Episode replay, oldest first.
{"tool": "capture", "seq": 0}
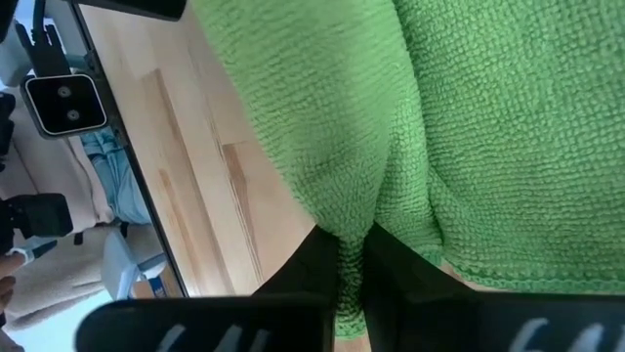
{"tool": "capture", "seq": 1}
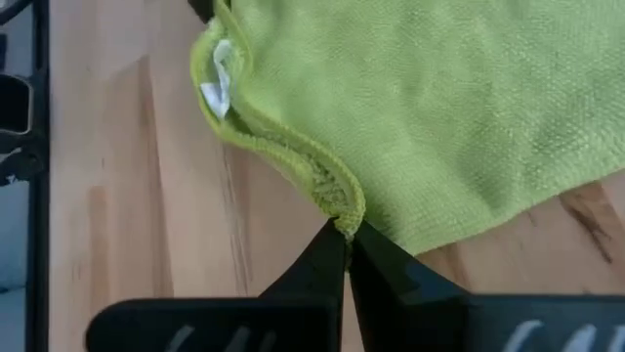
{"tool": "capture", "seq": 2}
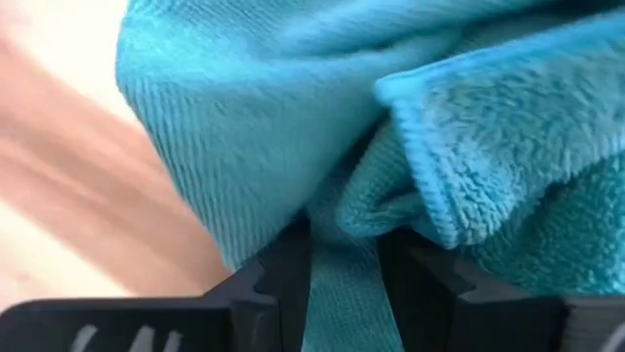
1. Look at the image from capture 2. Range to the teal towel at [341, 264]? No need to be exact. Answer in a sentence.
The camera sees the teal towel at [341, 264] at a depth of 98 mm.
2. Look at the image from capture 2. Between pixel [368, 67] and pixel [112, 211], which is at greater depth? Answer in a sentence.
Depth comparison of pixel [368, 67] and pixel [112, 211]: the farther is pixel [112, 211].
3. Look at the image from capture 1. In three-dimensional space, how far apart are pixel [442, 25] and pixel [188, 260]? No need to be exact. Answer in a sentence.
The 3D distance between pixel [442, 25] and pixel [188, 260] comes to 154 mm.
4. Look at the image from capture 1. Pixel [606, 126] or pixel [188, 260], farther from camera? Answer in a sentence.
From the camera's viewpoint, the farther of pixel [606, 126] and pixel [188, 260] is pixel [188, 260].
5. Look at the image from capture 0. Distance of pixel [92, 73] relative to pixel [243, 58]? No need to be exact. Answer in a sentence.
From pixel [243, 58] to pixel [92, 73] it is 240 mm.
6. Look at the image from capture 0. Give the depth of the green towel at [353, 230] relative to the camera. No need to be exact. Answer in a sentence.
From where the picture was taken, the green towel at [353, 230] is about 90 mm away.
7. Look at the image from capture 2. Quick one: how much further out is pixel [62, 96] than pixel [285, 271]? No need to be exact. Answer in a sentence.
The distance from the camera to pixel [62, 96] minus the distance to pixel [285, 271] comes out to 57 mm.
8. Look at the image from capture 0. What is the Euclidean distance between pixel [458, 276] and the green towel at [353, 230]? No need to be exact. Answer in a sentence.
distance from pixel [458, 276] to the green towel at [353, 230] is roughly 50 mm
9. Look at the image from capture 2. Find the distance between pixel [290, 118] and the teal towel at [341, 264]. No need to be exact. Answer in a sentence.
The vector from pixel [290, 118] to the teal towel at [341, 264] has a length of 47 mm.
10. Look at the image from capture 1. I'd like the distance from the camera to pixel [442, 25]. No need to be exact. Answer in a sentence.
Measured from the camera, pixel [442, 25] is 125 mm away.
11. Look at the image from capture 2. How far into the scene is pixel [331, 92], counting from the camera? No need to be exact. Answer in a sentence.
The distance between the camera and pixel [331, 92] comes out to 81 mm.
